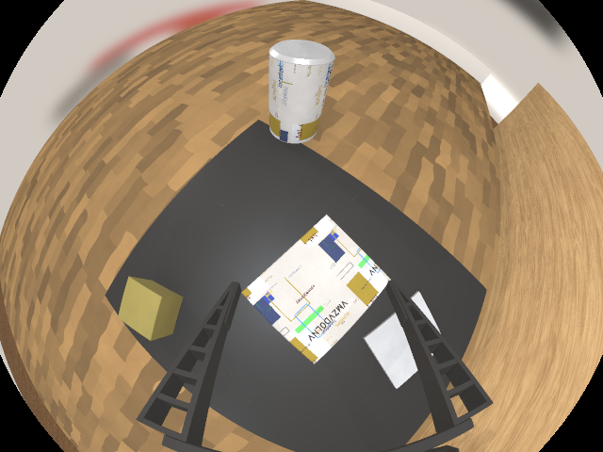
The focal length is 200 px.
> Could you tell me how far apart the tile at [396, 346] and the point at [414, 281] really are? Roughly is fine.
~79mm.
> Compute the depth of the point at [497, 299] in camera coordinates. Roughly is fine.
~354mm.
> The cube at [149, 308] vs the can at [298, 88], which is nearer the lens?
The cube.
